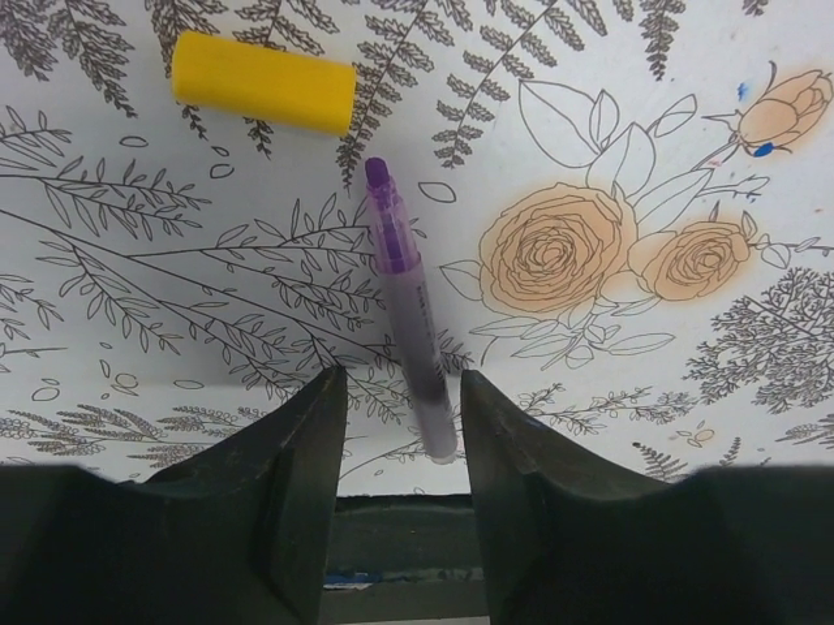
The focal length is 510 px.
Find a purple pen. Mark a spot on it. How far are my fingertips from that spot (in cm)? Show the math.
Where the fingertips would meet: pixel (402, 379), depth ~ 14.9 cm
Purple pen: pixel (398, 261), depth ~ 11.7 cm
Forward = object depth - fingertip depth = 11.7 - 14.9 = -3.2 cm
Right of the fingertips ~ -0.1 cm
Down from the fingertips ~ -3.1 cm
Total distance = sqrt(forward**2 + right**2 + down**2) = sqrt((-3.2)**2 + (-0.1)**2 + (-3.1)**2) = 4.5 cm
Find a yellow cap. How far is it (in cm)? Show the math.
Position in the image: (253, 81)
Opposite edges: (172, 64), (352, 102)
Apparent size = sqrt((352 - 172)**2 + (102 - 64)**2) = 184 px
Actual size ~ 3.0 cm
Distance from the camera = focal length * actual size / apparent size = 510 * 3.0 / 184 = 8.3 cm
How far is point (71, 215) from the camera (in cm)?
10.9
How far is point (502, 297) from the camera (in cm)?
13.7
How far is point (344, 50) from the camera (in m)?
0.093
